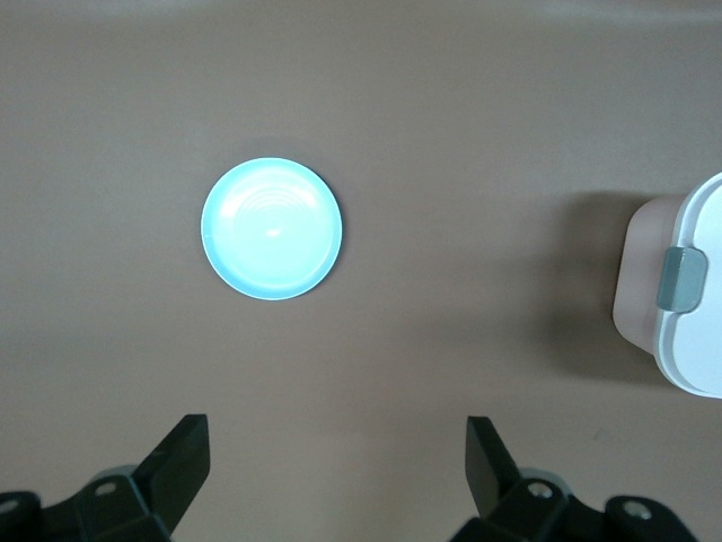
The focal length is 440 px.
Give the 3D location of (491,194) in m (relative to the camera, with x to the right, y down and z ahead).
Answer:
(0.168, -0.108, 0.581)

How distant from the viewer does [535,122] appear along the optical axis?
0.568 metres

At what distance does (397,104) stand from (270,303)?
31.6cm

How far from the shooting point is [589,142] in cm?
57.0

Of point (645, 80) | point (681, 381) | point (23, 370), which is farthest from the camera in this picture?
point (23, 370)

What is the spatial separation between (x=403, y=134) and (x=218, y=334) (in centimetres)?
37.2

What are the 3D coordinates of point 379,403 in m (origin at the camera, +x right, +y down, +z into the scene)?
(0.021, 0.181, 0.618)

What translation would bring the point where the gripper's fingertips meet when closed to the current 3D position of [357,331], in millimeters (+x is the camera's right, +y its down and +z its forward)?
(0, 15, 442)

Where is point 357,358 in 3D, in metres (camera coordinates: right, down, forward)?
(-0.011, 0.115, 0.611)

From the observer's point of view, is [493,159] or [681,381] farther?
[493,159]

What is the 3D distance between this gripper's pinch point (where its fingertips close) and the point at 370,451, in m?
0.500

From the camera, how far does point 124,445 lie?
633mm

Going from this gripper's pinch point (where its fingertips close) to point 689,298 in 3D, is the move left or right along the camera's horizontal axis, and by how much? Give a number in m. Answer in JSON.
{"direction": "right", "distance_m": 0.337}

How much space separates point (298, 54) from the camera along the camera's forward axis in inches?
22.22

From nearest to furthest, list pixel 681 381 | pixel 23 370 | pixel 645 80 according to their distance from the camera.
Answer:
pixel 681 381
pixel 645 80
pixel 23 370

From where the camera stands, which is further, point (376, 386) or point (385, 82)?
point (376, 386)

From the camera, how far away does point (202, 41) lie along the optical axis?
0.565 metres

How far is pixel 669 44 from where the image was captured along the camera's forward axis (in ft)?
1.814

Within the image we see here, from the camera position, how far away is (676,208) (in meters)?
0.464

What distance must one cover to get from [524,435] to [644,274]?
0.898 feet

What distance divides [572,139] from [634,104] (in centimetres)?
9.0

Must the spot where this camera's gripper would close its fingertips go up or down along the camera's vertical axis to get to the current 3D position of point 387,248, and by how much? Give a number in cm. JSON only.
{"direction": "up", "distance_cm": 9.8}

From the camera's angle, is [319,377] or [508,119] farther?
[319,377]

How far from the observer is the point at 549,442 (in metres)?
0.620

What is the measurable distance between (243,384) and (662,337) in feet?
1.701

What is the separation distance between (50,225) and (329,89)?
1.396 feet

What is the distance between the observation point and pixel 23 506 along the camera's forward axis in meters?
0.098
